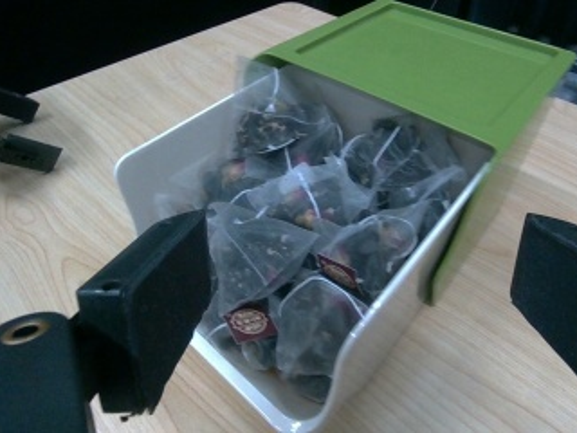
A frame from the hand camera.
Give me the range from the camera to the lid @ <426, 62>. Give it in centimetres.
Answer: ~21.7 centimetres.
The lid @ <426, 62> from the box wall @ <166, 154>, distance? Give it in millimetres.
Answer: ~151 millimetres.
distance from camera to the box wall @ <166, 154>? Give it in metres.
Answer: ~0.203 metres.
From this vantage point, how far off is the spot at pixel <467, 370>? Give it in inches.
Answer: ~8.7 inches.
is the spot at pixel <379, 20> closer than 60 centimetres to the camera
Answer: Yes.
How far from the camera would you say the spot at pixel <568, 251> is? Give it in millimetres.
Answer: ~71 millimetres.
